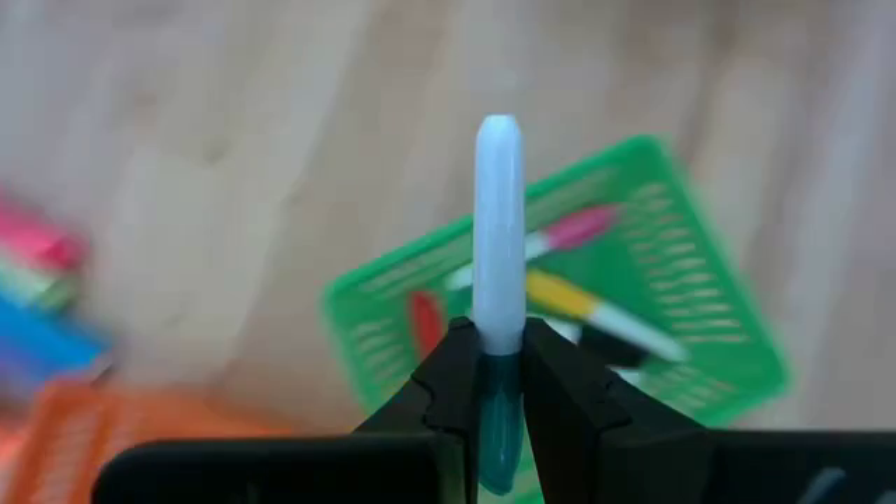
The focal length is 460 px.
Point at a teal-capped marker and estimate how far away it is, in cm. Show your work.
Position in the image: (499, 217)
Opposite edges: (473, 305), (525, 305)
Size in pixels = 525 - 473 = 52 px
True size ≈ 1.1 cm
Depth = focal length × true size / size in pixels = 460 × 1.1 / 52 = 9.7 cm
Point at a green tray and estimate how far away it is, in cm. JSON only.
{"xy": [654, 266], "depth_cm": 21.3}
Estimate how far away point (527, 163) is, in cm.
23.9
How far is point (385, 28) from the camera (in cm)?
25.3
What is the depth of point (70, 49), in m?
0.259
